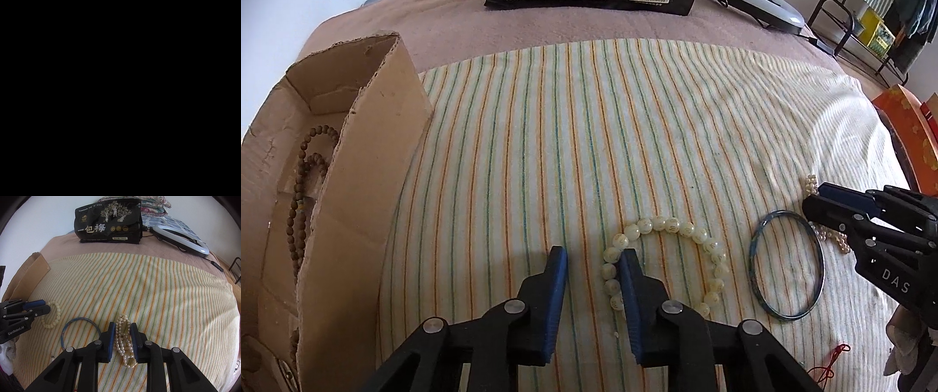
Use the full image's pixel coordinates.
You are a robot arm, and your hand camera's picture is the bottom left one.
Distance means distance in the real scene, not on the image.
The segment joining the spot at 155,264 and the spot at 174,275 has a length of 0.05 m.
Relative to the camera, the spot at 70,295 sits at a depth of 0.16 m.
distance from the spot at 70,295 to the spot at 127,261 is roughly 0.14 m
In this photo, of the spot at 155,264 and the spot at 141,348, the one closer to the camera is the spot at 141,348.
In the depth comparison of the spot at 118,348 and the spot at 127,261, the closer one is the spot at 118,348.
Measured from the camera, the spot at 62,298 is 0.16 m away.
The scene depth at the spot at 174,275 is 0.16 m.
